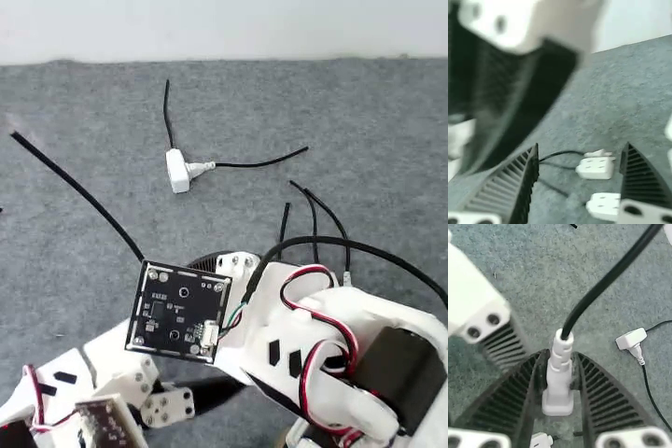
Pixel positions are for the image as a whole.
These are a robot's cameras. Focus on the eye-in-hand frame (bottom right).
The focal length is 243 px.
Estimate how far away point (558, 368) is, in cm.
10.4
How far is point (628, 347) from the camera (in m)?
0.391
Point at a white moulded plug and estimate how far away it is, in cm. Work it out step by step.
Pixel: (558, 396)
Edge pixels: (546, 371), (572, 371)
Span in pixels = 572 − 546 = 26 px
Real span ≈ 1.1 cm
Distance from the camera = focal length × real span ÷ span in pixels = 243 × 1.1 ÷ 26 = 10.3 cm
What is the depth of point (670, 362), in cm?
45.3
